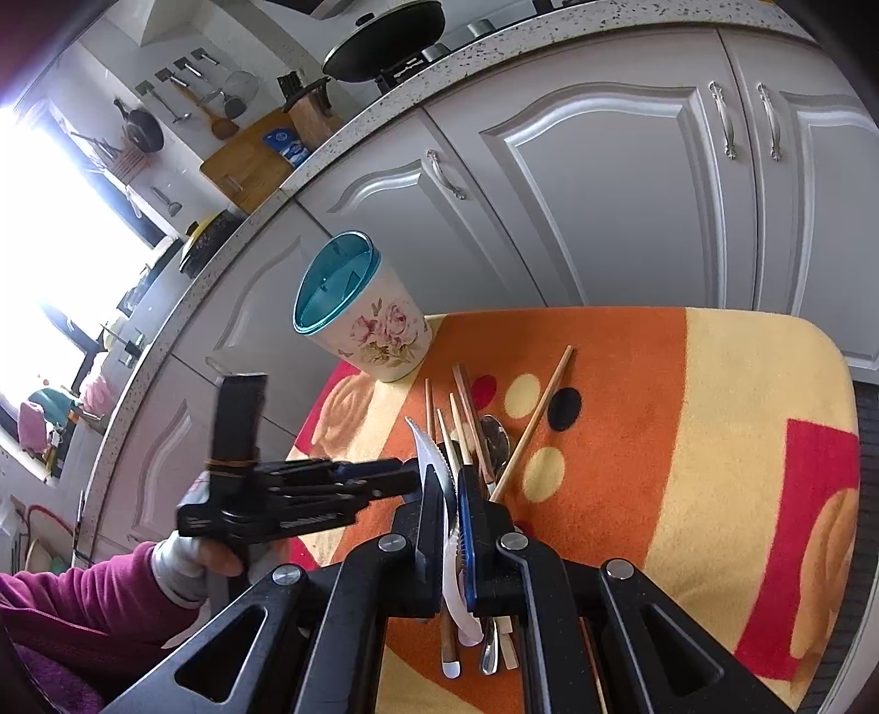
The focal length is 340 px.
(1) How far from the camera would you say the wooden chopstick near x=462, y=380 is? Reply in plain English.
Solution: The z-distance from the camera to the wooden chopstick near x=462, y=380 is 28.9cm.
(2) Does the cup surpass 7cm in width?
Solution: yes
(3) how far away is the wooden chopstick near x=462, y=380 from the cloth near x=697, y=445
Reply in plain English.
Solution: The direct distance between the cloth near x=697, y=445 and the wooden chopstick near x=462, y=380 works out to 19.4cm.
